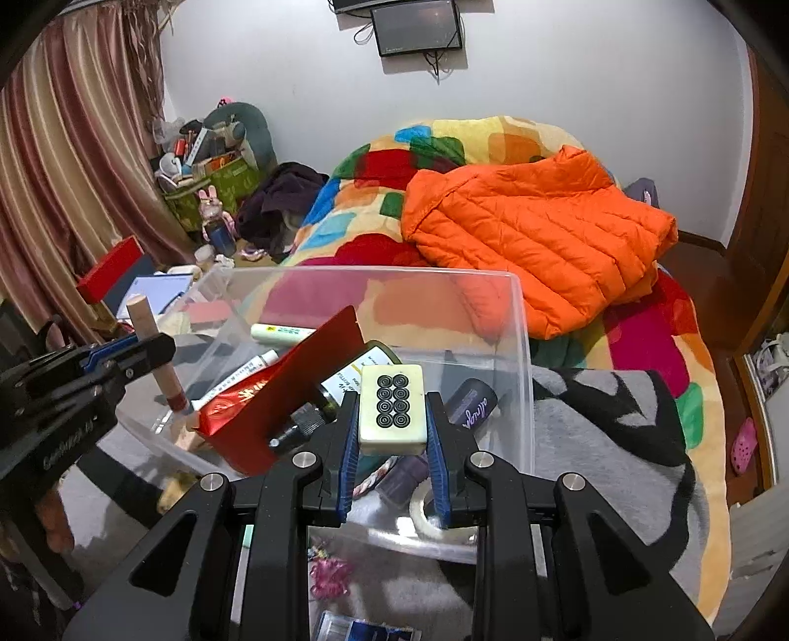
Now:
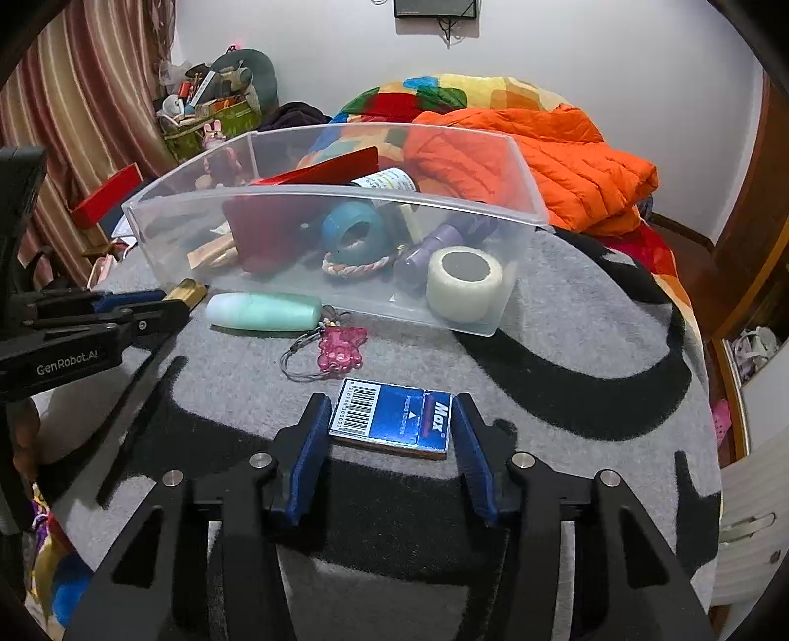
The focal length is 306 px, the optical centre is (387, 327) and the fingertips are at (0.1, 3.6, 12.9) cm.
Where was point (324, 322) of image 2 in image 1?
[312, 550]
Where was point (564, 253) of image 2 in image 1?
[571, 431]
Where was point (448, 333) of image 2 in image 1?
[430, 561]
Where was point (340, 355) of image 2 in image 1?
[327, 585]
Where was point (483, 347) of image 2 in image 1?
[464, 575]
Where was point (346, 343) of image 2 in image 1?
[333, 574]
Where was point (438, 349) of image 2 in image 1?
[418, 578]
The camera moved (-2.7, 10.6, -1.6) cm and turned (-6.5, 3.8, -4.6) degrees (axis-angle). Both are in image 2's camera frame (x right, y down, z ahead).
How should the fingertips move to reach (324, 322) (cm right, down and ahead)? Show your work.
In image 1: (312, 550)
Lens distortion: too large to triangulate
Depth ≈ 15.8 cm
Right of the camera = (x - centre x) × depth / focal length = (324 - 387) × 15.8 / 306 = -3.3 cm
Down from the camera = (y - centre y) × depth / focal length = (322 - 327) × 15.8 / 306 = -0.3 cm
From the fingertips = (right, down, depth) - fingertips = (-3.3, -0.3, 15.8) - (0.1, 3.6, 12.9) = (-3.4, -3.9, 2.9) cm
Between the fingers? no
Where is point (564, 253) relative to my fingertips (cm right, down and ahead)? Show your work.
In image 1: (571, 431)
Lens distortion: too large to triangulate
Depth ≈ 18.5 cm
Right of the camera ≈ 12.5 cm
Down from the camera ≈ -5.2 cm
From the fingertips = (right, down, depth) - fingertips = (12.5, -5.2, 18.5) - (0.1, 3.6, 12.9) = (12.4, -8.8, 5.6) cm
Between the fingers? no
